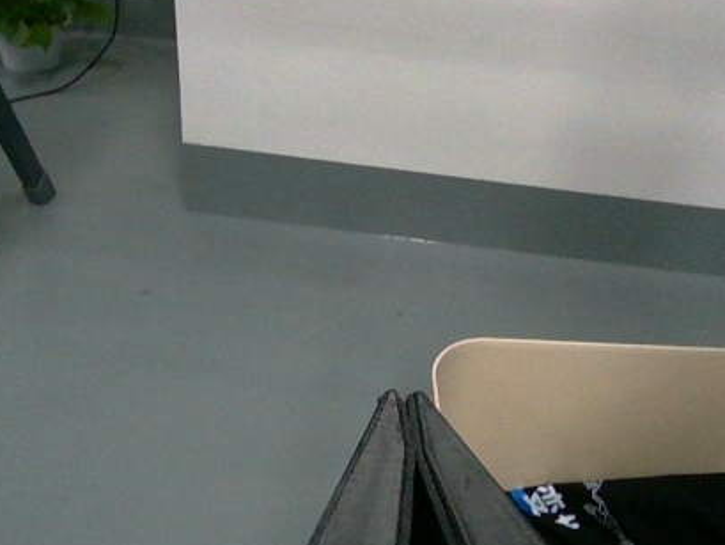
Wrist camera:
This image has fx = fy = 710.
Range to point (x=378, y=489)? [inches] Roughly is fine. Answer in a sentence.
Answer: In this image, the depth of point (x=378, y=489) is roughly 3 in.
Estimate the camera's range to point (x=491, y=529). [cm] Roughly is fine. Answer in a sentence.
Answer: The distance between the lens and point (x=491, y=529) is 7 cm.
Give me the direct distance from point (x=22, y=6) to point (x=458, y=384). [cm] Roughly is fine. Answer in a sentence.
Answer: Point (x=458, y=384) lies at a distance from point (x=22, y=6) of about 133 cm.
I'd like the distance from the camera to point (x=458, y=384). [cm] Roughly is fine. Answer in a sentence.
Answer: The depth of point (x=458, y=384) is 60 cm.
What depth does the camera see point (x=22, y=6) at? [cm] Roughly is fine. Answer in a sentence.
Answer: Point (x=22, y=6) sits 145 cm from the camera.
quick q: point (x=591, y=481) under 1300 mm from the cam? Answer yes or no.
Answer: yes
